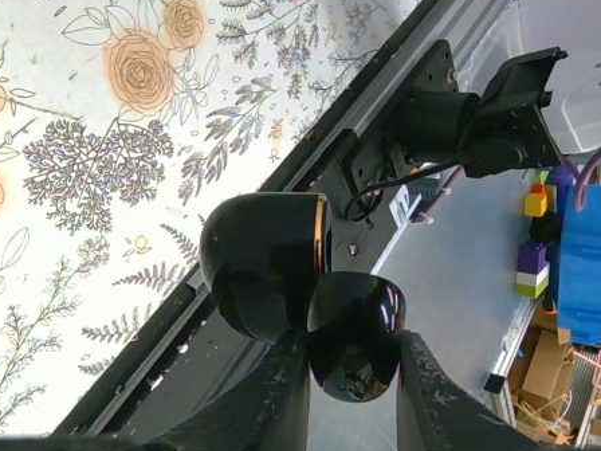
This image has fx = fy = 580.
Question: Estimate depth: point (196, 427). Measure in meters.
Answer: About 0.085 meters.

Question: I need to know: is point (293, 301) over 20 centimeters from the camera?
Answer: No.

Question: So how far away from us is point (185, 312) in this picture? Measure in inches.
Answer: About 14.4 inches.

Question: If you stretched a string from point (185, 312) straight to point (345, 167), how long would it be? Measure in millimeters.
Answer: About 178 millimeters.

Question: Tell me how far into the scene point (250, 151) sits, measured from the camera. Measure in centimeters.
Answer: About 38.9 centimeters.

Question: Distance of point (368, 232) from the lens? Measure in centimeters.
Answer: About 50.4 centimeters.

